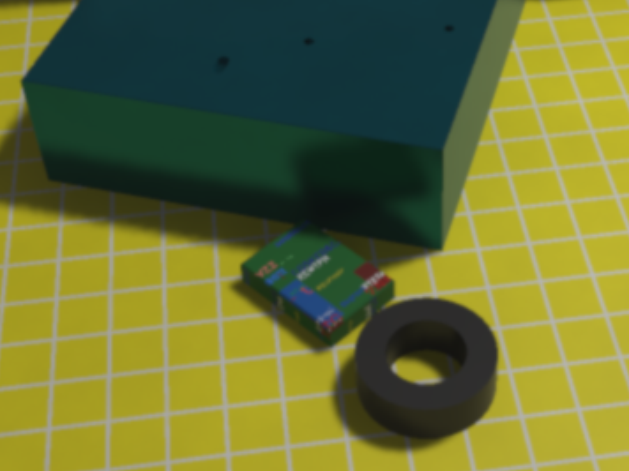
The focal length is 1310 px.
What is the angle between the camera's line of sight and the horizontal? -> ~46°.
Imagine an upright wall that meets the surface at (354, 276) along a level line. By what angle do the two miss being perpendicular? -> ~0°.
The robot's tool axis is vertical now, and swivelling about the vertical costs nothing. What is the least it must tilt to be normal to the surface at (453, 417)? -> ~90°.
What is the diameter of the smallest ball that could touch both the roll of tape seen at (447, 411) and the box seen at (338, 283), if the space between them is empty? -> ~1.2 cm.
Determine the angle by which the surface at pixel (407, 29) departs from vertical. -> ~90°.
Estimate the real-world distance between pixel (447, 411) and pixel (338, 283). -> ~8.3 cm.
